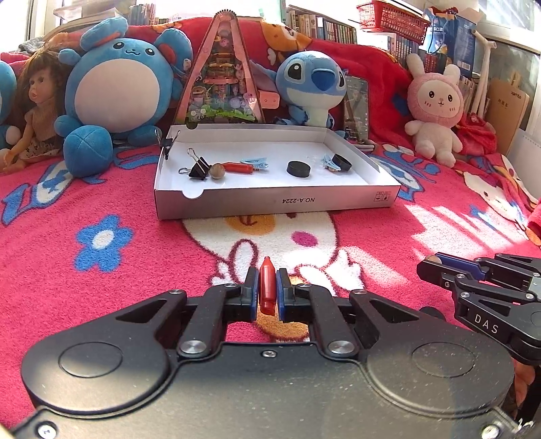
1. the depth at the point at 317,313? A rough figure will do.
8 cm
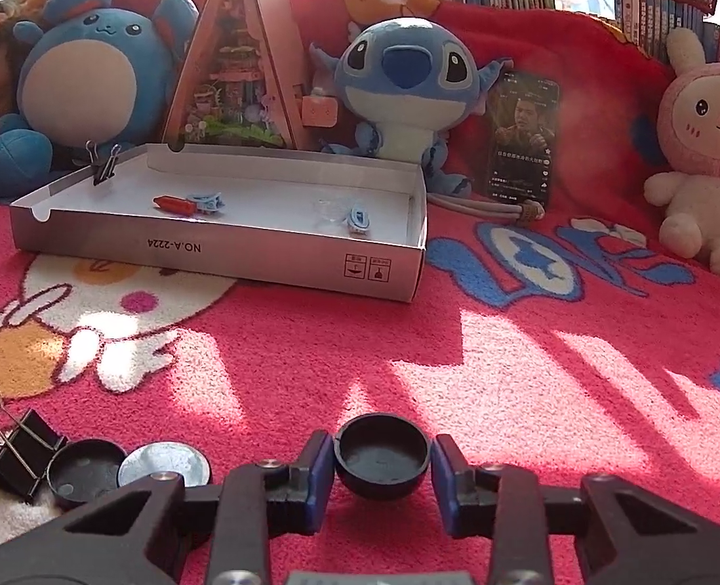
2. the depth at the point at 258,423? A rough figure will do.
19 cm
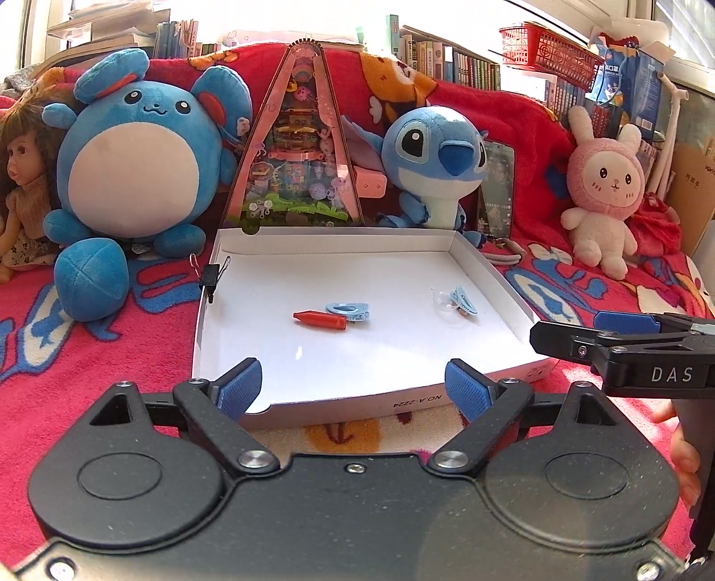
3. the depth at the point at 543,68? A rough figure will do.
46 cm
